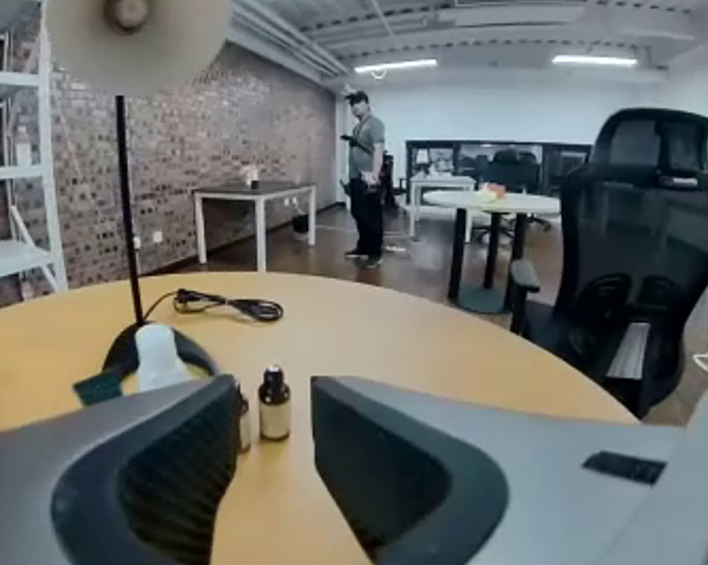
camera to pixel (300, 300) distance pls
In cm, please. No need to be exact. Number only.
62
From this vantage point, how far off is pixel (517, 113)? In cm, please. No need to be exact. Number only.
459
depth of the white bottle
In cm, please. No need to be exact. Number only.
21
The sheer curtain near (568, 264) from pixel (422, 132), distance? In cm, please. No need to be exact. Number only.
Not in this picture
